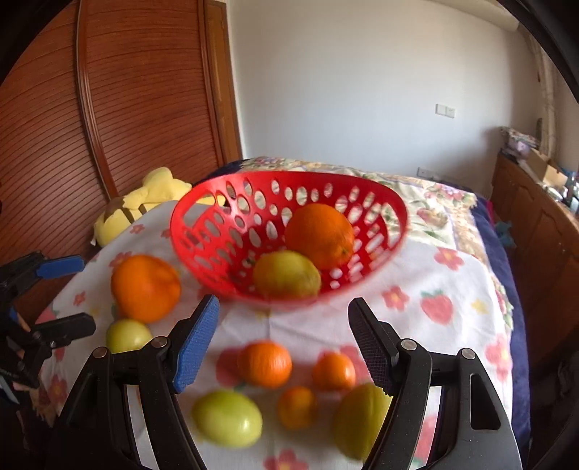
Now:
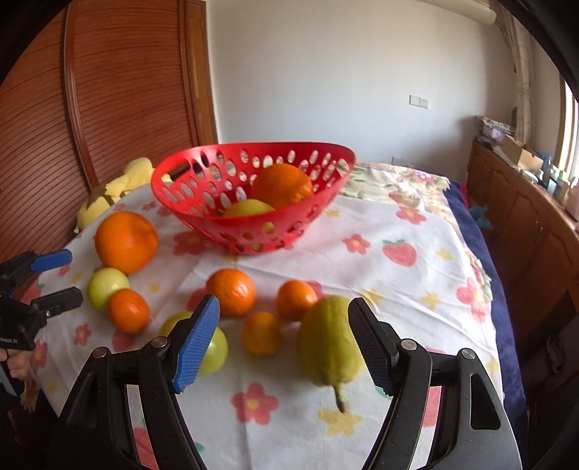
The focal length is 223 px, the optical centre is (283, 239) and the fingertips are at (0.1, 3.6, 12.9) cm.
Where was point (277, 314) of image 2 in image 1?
[313, 383]
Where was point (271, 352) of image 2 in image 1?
[306, 427]
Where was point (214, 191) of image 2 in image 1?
[242, 227]
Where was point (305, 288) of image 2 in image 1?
[344, 362]
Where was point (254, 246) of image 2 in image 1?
[289, 302]
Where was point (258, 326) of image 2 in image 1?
[296, 405]
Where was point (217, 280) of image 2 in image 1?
[252, 353]
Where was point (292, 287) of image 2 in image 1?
[331, 360]
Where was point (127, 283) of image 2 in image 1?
[149, 336]
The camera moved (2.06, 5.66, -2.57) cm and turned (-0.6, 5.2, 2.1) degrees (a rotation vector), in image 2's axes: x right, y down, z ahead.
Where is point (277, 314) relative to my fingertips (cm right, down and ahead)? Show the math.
Same point in image 1: (313, 383)
Lens distortion: too large to triangulate
Depth by eye ≈ 19.9 cm
Right of the camera ≈ -0.6 cm
Down from the camera ≈ 7.0 cm
From the fingertips = (right, down, depth) - fingertips = (-0.6, 7.0, 19.9) - (0.1, 3.6, 12.9) = (-0.7, 3.4, 7.0) cm
Between the fingers? no
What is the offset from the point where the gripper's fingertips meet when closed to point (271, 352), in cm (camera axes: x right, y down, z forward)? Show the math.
Same point in image 1: (306, 427)
Lens distortion: too large to triangulate
Depth by eye ≈ 15.6 cm
Right of the camera ≈ -0.9 cm
Down from the camera ≈ 8.8 cm
From the fingertips = (right, down, depth) - fingertips = (-0.9, 8.8, 15.6) - (0.1, 3.6, 12.9) = (-1.0, 5.2, 2.7) cm
Between the fingers? no
